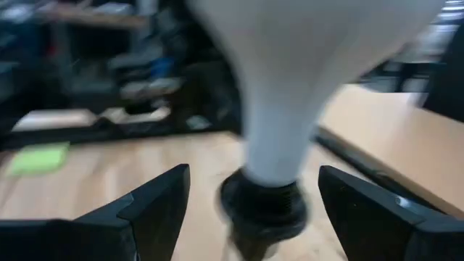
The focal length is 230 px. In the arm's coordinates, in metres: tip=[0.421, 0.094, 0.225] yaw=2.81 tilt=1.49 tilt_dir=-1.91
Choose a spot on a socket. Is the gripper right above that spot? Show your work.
Socket: at (265, 206)
Spot straight below the gripper: (255, 170)
Error right in the picture ~ 0.006 m
Error up in the picture ~ -0.008 m
Picture right, in the arm's axes = (cos(yaw), sin(yaw)) = (cos(2.81), sin(2.81)) = (-0.946, 0.326)
Picture up, in the arm's axes = (-sin(yaw), cos(yaw)) = (-0.326, -0.946)
Move = error right * picture right + error up * picture up = 0.006 * (-0.946, 0.326) + (-0.008) * (-0.326, -0.946) = (-0.003, 0.010) m
New position = tip + move = (0.421, 0.094) + (-0.003, 0.010) = (0.418, 0.104) m
Distance to move = sqrt((-0.003)**2 + 0.010**2) = 0.010 m
Lined up (within 0.02 m)? 0.010 < 0.02, so yes
